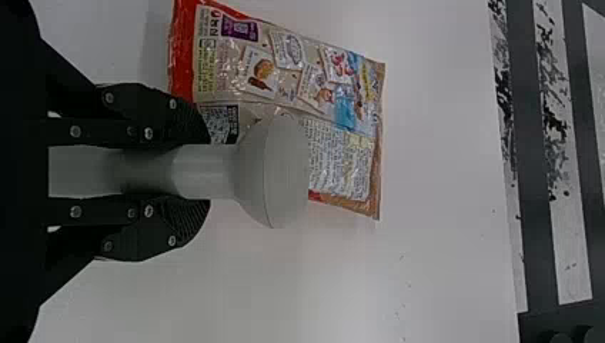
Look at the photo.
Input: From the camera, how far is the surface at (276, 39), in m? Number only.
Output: 0.265
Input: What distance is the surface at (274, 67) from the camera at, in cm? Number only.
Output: 26.0
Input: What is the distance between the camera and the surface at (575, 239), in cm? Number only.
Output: 200.1
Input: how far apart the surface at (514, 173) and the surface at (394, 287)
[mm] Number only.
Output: 1806
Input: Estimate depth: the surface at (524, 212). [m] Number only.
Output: 1.777
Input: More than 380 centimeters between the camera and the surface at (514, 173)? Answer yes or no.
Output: No
